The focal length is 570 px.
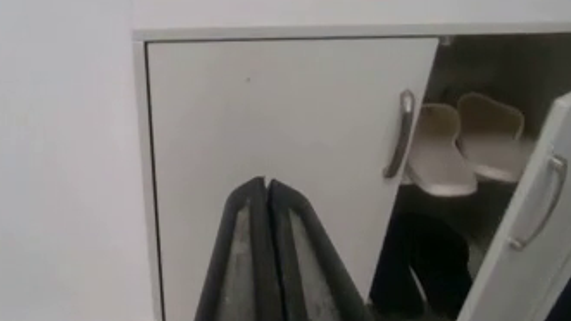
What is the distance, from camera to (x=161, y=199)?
50.2cm

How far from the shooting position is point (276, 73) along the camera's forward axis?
1.526ft

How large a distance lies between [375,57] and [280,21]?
0.282 feet

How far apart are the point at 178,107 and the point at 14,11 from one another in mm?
340

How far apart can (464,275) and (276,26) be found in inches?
20.61

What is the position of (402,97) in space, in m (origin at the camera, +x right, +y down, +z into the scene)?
(0.098, -0.052, 0.505)

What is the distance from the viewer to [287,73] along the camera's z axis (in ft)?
1.533

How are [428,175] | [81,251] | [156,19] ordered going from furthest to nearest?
[81,251] > [428,175] > [156,19]

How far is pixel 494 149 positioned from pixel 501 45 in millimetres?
200

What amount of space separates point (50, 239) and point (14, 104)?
237mm

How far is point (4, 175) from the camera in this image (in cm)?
77.2

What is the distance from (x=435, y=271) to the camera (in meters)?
0.817

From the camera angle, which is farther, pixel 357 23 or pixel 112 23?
pixel 112 23

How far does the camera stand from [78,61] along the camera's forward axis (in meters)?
0.709

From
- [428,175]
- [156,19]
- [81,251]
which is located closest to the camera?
[156,19]

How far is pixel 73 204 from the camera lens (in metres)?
0.821

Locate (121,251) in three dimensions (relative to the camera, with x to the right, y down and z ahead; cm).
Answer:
(-27.0, 14.8, 89.5)

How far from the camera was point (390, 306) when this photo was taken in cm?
75.3

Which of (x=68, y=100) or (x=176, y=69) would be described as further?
(x=68, y=100)

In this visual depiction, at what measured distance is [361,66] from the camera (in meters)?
0.481

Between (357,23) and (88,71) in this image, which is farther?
(88,71)

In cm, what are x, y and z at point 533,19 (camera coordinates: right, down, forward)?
(19.8, -11.2, 49.8)

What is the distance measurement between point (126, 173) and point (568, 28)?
56.8cm
